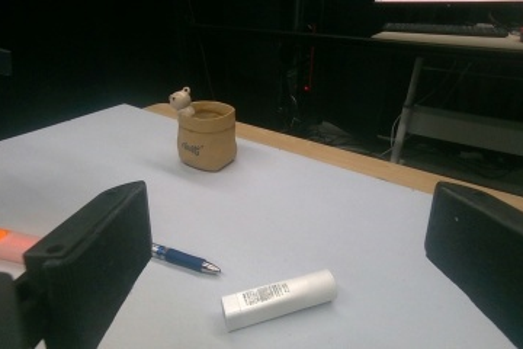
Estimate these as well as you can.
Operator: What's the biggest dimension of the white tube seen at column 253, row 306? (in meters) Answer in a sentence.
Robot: The span of the white tube seen at column 253, row 306 along its longest direction is 0.088 meters.
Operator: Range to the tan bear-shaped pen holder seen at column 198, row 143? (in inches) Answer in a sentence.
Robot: The tan bear-shaped pen holder seen at column 198, row 143 sits 16.4 inches from the camera.
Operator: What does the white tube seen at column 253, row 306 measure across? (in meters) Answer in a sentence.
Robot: Edge to edge, the white tube seen at column 253, row 306 spans 0.023 meters.
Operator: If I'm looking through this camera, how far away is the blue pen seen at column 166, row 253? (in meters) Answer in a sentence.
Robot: The blue pen seen at column 166, row 253 appears at a camera distance of 0.291 meters.
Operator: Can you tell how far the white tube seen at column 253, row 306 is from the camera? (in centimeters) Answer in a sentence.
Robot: The distance between the lens and the white tube seen at column 253, row 306 is 23.1 centimeters.
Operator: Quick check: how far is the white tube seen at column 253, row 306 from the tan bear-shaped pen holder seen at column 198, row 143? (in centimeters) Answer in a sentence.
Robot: The distance from the white tube seen at column 253, row 306 to the tan bear-shaped pen holder seen at column 198, row 143 is 24.3 centimeters.
